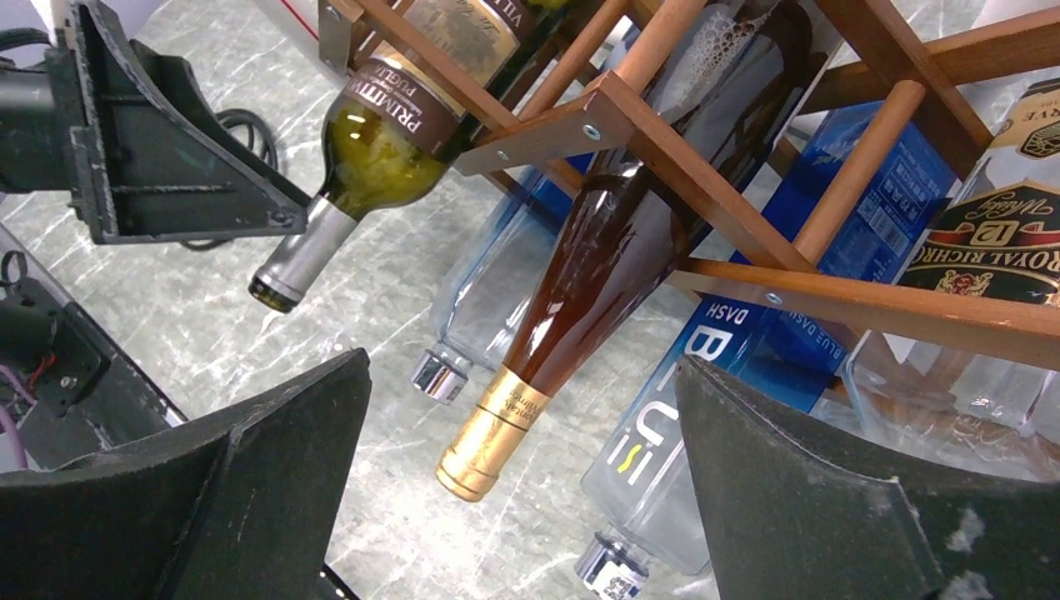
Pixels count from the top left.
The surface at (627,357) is 0.0 cm above the tabletop.
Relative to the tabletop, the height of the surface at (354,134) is 17.6 cm.
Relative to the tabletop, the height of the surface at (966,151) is 13.0 cm.
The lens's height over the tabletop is 38.5 cm.
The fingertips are 24.6 cm off the tabletop.
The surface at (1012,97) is 13.8 cm above the tabletop.
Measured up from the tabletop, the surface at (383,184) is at 15.5 cm.
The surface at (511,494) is 0.0 cm above the tabletop.
